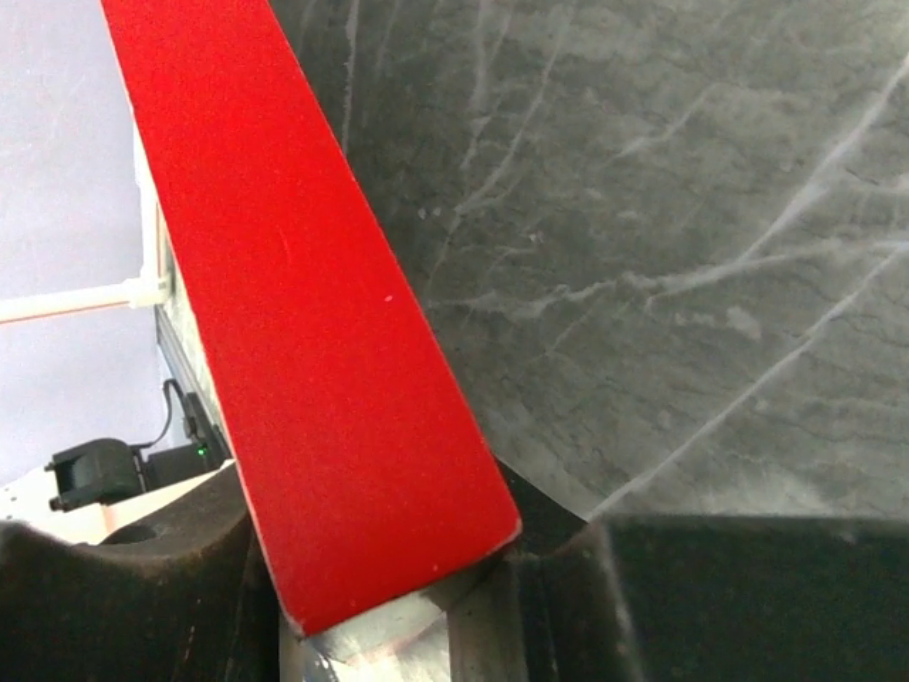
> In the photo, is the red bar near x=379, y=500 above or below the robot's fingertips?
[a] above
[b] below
b
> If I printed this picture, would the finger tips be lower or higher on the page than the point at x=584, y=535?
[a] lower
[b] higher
b
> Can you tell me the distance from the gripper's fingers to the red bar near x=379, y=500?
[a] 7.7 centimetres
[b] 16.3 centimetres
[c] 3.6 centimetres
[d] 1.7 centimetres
a
